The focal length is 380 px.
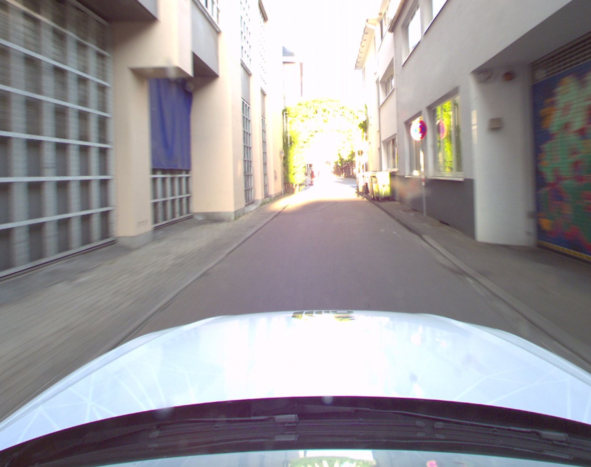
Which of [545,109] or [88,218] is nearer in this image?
[545,109]

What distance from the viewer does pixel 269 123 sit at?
826 inches

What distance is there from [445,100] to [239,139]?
6.91 meters

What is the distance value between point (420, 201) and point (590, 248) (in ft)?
21.9

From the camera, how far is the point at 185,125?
37.0ft

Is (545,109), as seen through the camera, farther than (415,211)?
No

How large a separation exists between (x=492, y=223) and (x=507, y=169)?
42.2 inches

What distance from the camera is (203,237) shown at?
895cm

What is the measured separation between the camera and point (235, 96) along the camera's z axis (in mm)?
12177

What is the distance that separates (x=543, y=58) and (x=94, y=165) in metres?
8.27

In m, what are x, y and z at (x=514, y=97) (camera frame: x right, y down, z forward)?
(4.14, -2.49, 6.48)

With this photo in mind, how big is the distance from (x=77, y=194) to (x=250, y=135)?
10869 millimetres

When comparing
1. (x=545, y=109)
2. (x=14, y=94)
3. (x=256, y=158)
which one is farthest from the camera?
(x=256, y=158)

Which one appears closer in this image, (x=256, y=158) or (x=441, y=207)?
(x=441, y=207)

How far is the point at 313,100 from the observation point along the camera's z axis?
25.7 metres

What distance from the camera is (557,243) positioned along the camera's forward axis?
616 centimetres

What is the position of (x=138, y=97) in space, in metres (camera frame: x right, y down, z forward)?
(-3.30, -2.84, 7.79)

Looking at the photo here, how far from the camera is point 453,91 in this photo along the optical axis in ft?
26.9

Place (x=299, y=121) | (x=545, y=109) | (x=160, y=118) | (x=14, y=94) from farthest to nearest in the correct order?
(x=299, y=121) > (x=160, y=118) > (x=545, y=109) > (x=14, y=94)

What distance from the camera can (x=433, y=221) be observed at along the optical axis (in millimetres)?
10034

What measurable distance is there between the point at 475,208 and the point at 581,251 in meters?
2.06

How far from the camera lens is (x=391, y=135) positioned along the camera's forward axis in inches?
658

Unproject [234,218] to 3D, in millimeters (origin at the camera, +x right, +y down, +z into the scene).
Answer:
(-1875, -514, 12148)
